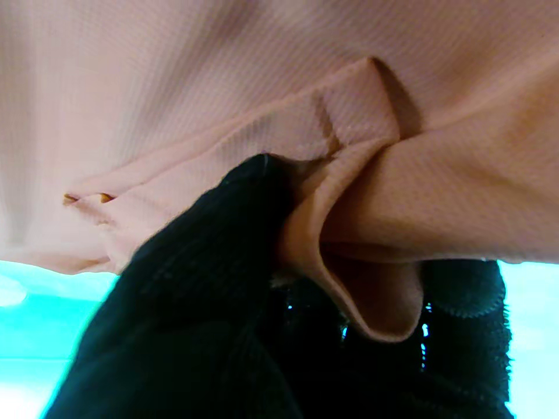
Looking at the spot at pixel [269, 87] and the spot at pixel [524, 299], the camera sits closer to the spot at pixel [269, 87].
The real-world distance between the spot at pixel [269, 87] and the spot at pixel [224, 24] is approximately 19 mm.
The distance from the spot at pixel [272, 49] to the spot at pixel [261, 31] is 5 mm.
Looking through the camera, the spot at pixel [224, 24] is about 76 mm away.
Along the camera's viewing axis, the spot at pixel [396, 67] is 76 mm out.
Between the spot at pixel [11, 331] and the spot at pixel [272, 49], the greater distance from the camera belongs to the spot at pixel [11, 331].
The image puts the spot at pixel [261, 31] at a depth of 76 mm.
